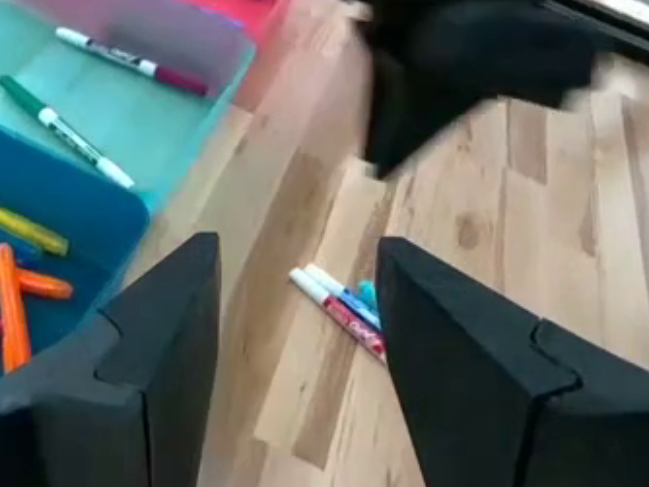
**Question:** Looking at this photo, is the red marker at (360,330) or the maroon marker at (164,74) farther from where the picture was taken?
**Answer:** maroon marker

